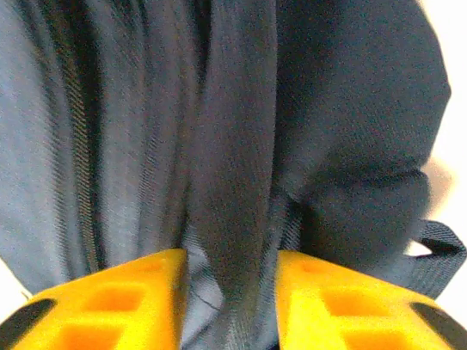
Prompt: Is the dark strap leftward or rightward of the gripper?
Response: Right

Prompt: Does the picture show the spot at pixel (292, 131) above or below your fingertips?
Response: Above

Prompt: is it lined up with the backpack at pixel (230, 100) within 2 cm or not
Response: No

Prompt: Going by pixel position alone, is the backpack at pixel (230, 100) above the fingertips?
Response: Yes

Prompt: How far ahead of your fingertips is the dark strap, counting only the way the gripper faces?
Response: About 4.2 cm

